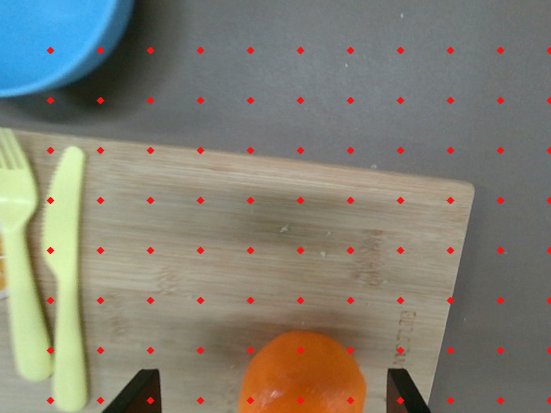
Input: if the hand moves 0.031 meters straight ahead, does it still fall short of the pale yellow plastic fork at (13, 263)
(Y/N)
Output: Y
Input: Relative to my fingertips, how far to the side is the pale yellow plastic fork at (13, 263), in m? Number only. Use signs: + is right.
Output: -0.160
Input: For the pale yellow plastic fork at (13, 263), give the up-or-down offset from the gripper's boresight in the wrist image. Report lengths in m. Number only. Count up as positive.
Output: 0.038
